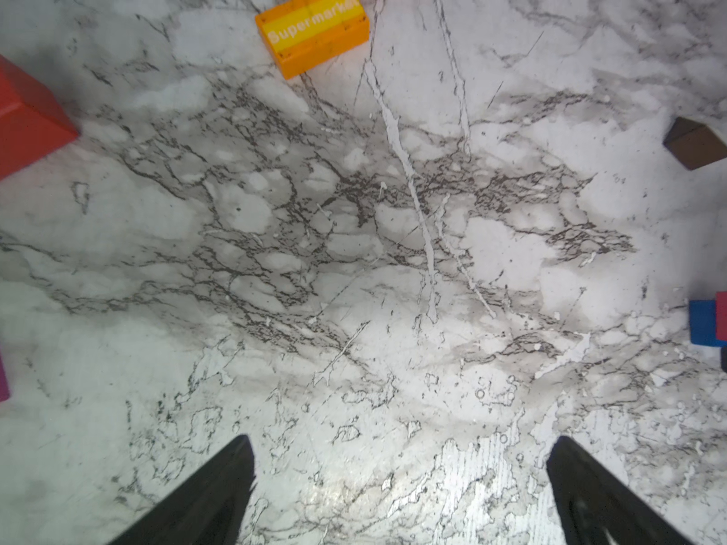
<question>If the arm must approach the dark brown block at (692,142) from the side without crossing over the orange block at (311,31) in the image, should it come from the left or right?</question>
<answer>right</answer>
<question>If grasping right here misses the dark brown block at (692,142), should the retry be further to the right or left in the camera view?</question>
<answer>right</answer>
